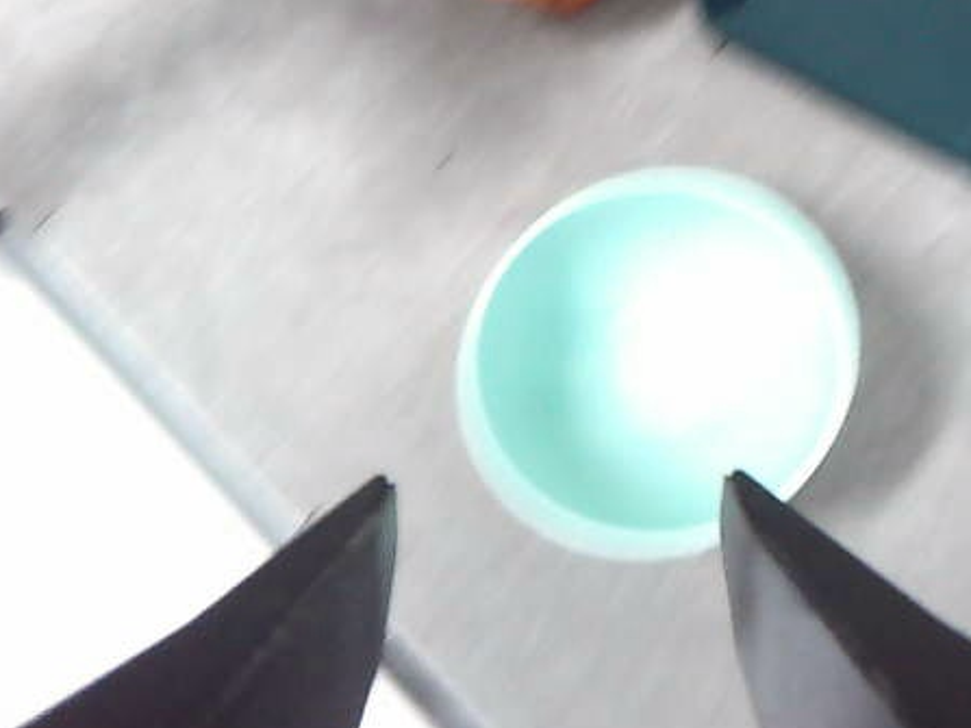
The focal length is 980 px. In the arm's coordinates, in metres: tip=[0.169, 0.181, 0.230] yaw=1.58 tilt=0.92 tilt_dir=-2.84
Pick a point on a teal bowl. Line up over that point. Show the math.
Teal bowl: at (659, 344)
Where the gripper would land: (796, 681)
Error right in the image ≈ -0.035 m
Error up in the image ≈ 0.113 m
Image right, in the arm's axes = (cos(yaw), sin(yaw)) = (cos(1.58), sin(1.58)) = (-0.009, 1.000)
Image up, in the arm's axes = (-sin(yaw), cos(yaw)) = (-1.000, -0.009)
Move = error right × image right + error up × image up = -0.035 × (-0.009, 1.000) + 0.113 × (-1.000, -0.009) = (-0.113, -0.036) m
Target = tip + move = (0.169, 0.181) + (-0.113, -0.036) = (0.056, 0.145) m
Length of the move = √((-0.113)² + (-0.036)²) = 0.119 m
Lined up before moving (within 0.02 m)? 0.119 ≥ 0.02, so no
